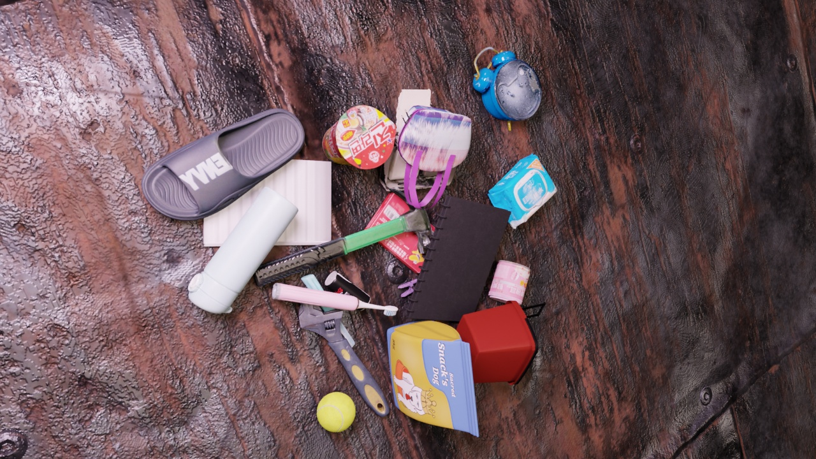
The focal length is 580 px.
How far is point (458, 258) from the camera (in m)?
1.069
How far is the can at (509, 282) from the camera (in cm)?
116.2
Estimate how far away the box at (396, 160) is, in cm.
105.5
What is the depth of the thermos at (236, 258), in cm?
90.1
